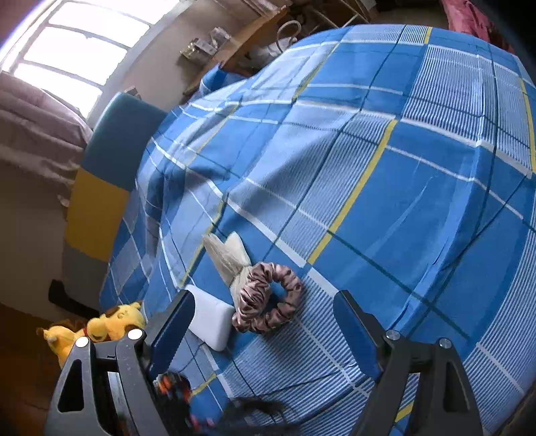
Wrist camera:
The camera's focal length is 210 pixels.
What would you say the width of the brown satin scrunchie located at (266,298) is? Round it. approximately 5 centimeters
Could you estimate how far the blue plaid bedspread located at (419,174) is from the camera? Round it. approximately 12 centimeters
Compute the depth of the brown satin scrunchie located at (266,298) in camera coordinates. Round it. approximately 17 centimeters
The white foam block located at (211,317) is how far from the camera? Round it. approximately 22 centimeters
